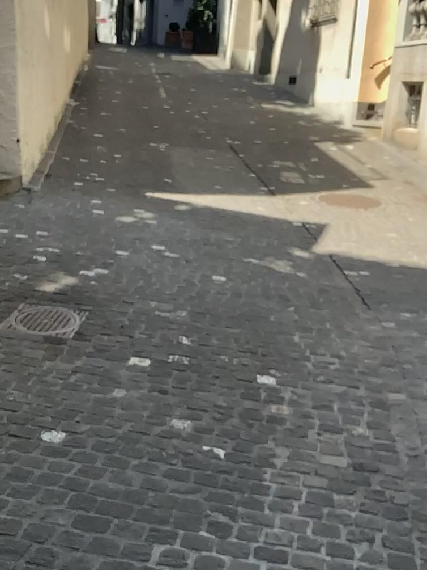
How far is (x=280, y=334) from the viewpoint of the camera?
4843 millimetres

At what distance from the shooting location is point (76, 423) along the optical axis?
11.0 ft

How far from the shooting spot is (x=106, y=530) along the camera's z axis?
8.62 ft

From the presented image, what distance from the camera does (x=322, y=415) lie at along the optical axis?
3765 mm

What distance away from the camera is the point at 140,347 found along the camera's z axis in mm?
4334

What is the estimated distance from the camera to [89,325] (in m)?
4.57

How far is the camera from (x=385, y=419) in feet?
12.4

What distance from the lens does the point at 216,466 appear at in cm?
314
